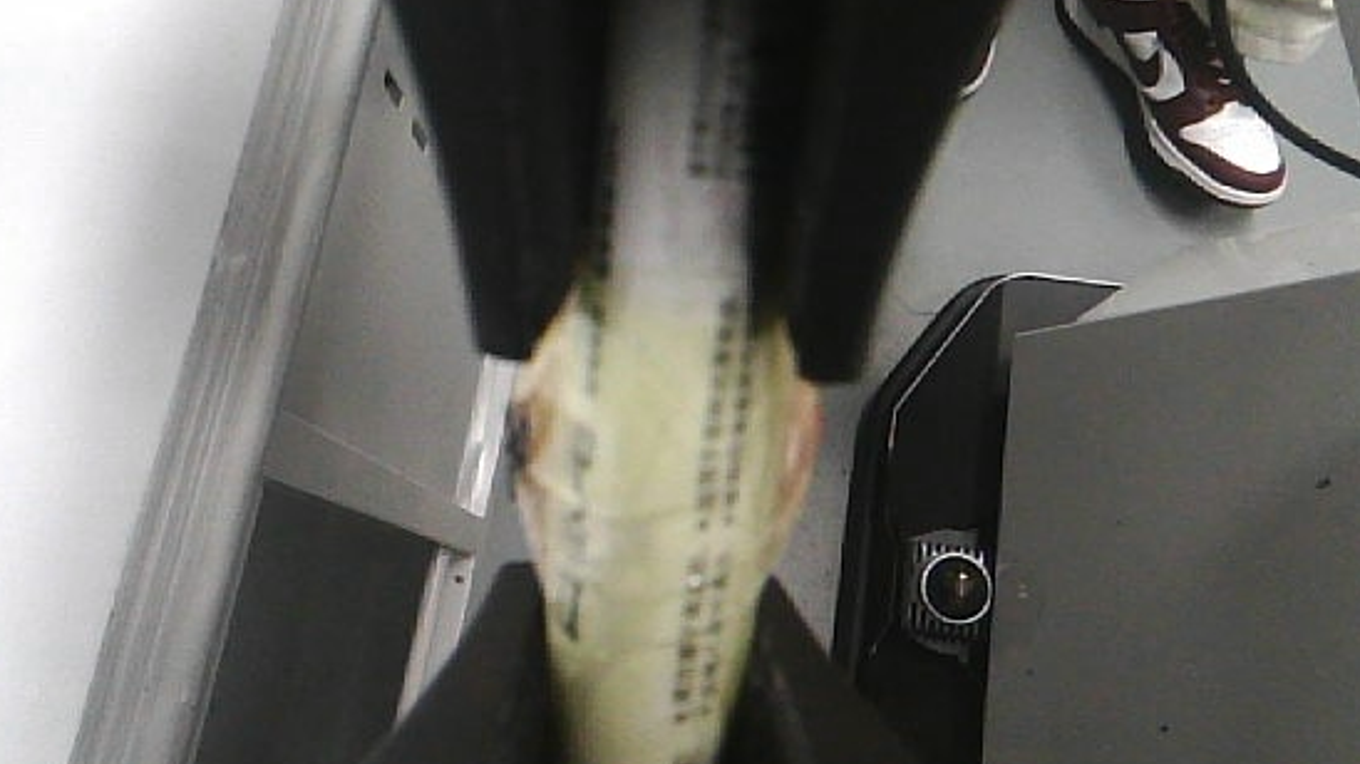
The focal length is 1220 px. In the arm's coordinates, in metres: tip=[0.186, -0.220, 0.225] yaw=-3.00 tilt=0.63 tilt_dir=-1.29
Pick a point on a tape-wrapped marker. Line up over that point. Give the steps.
Tape-wrapped marker: pixel (663, 589)
Spot straight below the gripper: (637, 663)
Offset right in the image ≈ 0.004 m
Offset up in the image ≈ 0.006 m
Image right, in the arm's axes = (cos(yaw), sin(yaw)) = (cos(-3.00), sin(-3.00)) = (-0.990, -0.141)
Image up, in the arm's axes = (-sin(yaw), cos(yaw)) = (0.141, -0.990)
Move = offset right × image right + offset up × image up = 0.004 × (-0.990, -0.141) + 0.006 × (0.141, -0.990) = (-0.003, -0.007) m
New position = tip + move = (0.186, -0.220) + (-0.003, -0.007) = (0.183, -0.227) m
Distance to move = √((-0.003)² + (-0.007)²) = 0.008 m
Lined up before the move (within 0.02 m)? 0.008 < 0.02, so yes
